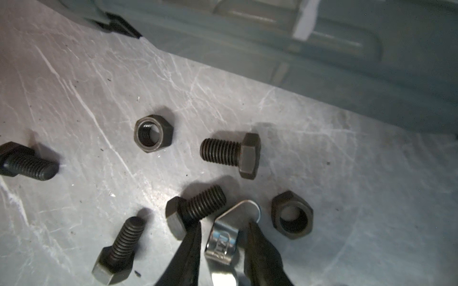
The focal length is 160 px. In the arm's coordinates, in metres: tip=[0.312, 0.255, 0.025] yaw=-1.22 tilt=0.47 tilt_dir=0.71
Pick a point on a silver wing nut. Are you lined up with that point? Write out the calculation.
Silver wing nut: at (223, 245)
Going straight down, the gripper lands at: (222, 229)
Error right in the picture: about 0.001 m
Error up in the picture: about -0.007 m
Picture right, in the arm's axes = (cos(yaw), sin(yaw)) = (cos(-1.22), sin(-1.22)) = (0.344, -0.939)
Picture up, in the arm's axes = (-sin(yaw), cos(yaw)) = (0.939, 0.344)
Move = error right * picture right + error up * picture up = 0.001 * (0.344, -0.939) + (-0.007) * (0.939, 0.344) = (-0.006, -0.003) m
New position = tip + move = (0.312, 0.255) + (-0.006, -0.003) = (0.306, 0.252) m
Distance to move = sqrt((-0.006)^2 + (-0.003)^2) = 0.007 m
Lined up (within 0.02 m)? 0.007 < 0.02, so yes
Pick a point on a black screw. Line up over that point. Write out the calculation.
Black screw: at (195, 210)
Going straight down, the gripper lands at: (222, 229)
Error right in the picture: about -0.015 m
Error up in the picture: about 0.011 m
Picture right, in the arm's axes = (cos(yaw), sin(yaw)) = (cos(-1.22), sin(-1.22)) = (0.344, -0.939)
Picture up, in the arm's axes = (-sin(yaw), cos(yaw)) = (0.939, 0.344)
Move = error right * picture right + error up * picture up = -0.015 * (0.344, -0.939) + 0.011 * (0.939, 0.344) = (0.005, 0.018) m
New position = tip + move = (0.312, 0.255) + (0.005, 0.018) = (0.317, 0.273) m
Distance to move = sqrt(0.005^2 + 0.018^2) = 0.019 m
Lined up to begin with (within 0.02 m)? 0.019 < 0.02, so yes
